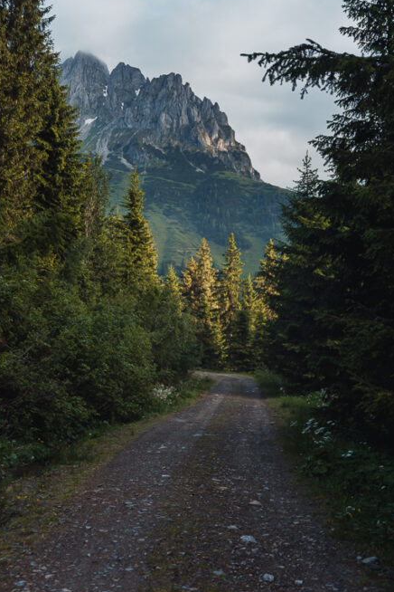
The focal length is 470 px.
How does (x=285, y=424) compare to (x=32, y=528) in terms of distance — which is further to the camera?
(x=285, y=424)

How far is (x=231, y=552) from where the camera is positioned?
6372mm

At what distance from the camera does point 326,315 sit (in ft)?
27.6

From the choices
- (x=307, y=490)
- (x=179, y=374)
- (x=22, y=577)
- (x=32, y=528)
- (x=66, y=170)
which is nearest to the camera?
(x=22, y=577)

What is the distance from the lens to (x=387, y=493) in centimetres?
746

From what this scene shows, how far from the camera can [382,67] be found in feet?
14.8

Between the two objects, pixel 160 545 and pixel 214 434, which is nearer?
pixel 160 545

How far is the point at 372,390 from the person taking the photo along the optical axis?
15.7ft

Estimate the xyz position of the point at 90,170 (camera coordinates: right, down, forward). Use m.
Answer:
(-6.61, -7.86, 28.67)

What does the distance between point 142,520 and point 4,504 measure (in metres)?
2.29

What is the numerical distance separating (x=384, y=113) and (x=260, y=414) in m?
16.5

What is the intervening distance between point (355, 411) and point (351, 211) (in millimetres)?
4163

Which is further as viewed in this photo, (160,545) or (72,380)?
(72,380)

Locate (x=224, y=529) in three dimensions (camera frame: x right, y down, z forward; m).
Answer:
(0.41, 3.26, 7.12)

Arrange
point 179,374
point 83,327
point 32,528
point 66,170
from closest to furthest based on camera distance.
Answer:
point 32,528
point 83,327
point 66,170
point 179,374

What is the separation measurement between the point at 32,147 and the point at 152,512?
16.3m

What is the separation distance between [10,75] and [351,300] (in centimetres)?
1598

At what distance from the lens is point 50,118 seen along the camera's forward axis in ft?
75.9

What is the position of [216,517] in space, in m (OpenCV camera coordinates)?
(0.31, 3.30, 7.56)

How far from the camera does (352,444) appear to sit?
9745 mm

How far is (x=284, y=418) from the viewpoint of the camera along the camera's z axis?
58.5ft

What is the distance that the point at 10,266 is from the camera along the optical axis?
12.6m

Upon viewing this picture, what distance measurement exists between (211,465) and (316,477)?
7.75 feet
